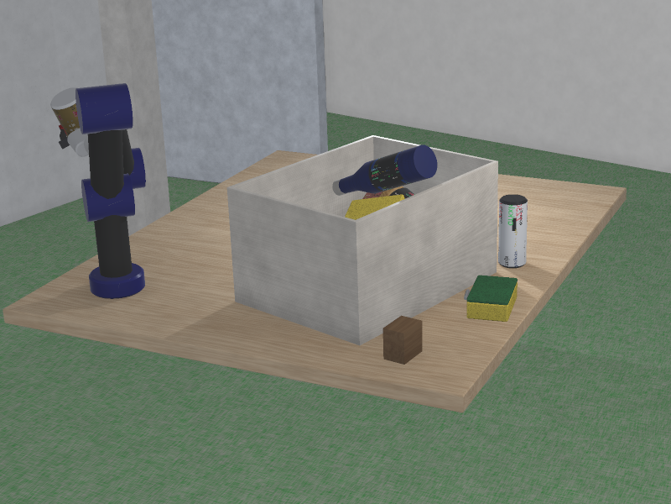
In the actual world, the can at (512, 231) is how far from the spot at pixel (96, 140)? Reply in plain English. About 0.79 m apart.
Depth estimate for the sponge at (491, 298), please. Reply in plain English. It's roughly 2.10 m from the lens.
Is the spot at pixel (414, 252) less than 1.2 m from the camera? nope
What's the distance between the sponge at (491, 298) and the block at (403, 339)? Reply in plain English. Around 0.23 m.
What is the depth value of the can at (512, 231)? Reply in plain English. About 2.29 m from the camera.
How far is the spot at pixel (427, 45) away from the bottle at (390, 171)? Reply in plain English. Somewhere around 3.78 m.
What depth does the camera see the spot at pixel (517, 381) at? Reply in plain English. Its depth is about 3.50 m.
